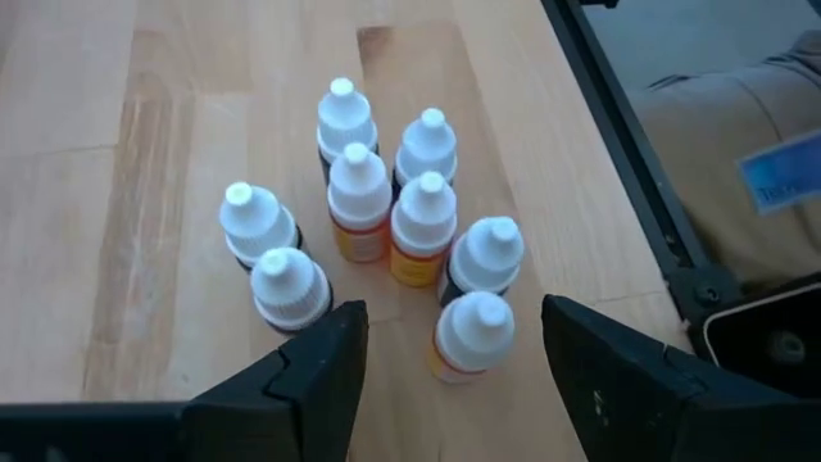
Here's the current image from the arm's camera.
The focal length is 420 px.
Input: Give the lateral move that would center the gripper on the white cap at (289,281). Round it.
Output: left 4 cm
